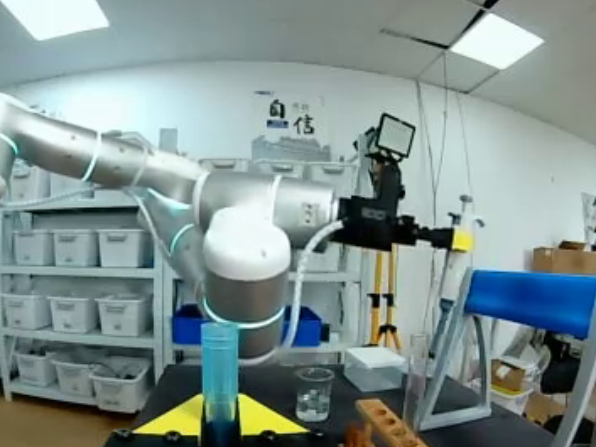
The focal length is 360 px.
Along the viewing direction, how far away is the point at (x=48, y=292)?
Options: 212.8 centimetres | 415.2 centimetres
212.8 centimetres
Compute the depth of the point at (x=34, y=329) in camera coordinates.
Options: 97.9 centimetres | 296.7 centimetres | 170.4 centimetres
170.4 centimetres
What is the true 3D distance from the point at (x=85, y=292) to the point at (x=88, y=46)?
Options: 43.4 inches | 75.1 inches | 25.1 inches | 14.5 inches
75.1 inches
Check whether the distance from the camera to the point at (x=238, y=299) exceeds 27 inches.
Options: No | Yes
No
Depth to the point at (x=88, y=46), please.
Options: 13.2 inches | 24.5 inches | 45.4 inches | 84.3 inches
84.3 inches
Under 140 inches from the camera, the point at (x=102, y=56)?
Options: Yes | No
Yes
